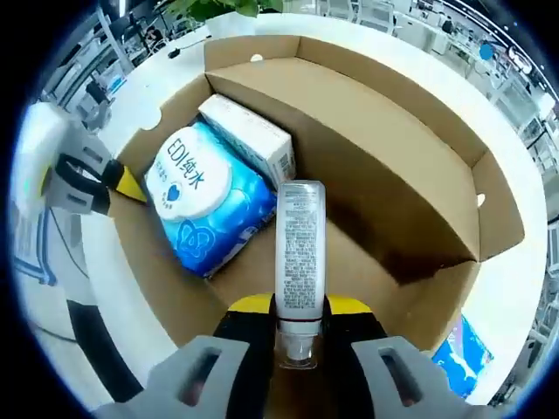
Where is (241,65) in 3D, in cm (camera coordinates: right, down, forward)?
(-5.9, -17.0, 15.4)

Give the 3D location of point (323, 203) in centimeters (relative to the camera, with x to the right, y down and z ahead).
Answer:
(1.7, -0.5, 10.4)

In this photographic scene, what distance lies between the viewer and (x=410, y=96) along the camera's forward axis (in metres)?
0.150

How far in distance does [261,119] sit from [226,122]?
0.033 metres

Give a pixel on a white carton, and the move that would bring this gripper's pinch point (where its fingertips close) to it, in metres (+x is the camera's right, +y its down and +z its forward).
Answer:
[252,140], offset (-0.042, -0.111, 0.002)

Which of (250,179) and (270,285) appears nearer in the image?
(250,179)

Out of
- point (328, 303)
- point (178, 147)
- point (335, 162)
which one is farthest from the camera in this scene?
point (178, 147)

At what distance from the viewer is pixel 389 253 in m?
0.145

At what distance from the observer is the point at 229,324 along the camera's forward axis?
0.225 feet

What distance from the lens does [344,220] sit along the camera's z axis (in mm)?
167

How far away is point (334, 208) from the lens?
168 millimetres

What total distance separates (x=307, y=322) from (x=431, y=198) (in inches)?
3.92

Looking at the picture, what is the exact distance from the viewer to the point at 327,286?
0.152m

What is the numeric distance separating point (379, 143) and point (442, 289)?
101mm

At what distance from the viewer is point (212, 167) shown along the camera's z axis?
0.129 m

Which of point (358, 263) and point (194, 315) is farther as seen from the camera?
point (358, 263)

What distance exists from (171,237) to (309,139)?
5.10 inches

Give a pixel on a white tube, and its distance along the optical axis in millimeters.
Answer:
(300,254), 99 millimeters

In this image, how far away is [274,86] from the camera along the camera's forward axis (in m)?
0.121

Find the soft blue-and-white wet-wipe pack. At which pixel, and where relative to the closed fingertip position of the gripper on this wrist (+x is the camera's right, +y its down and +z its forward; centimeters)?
(205,195), offset (-7.4, -6.8, -0.5)
